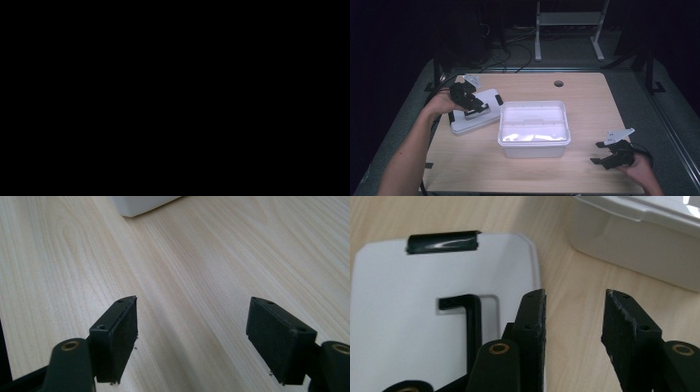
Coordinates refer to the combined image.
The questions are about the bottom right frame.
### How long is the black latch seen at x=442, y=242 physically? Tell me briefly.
Roughly 69 millimetres.

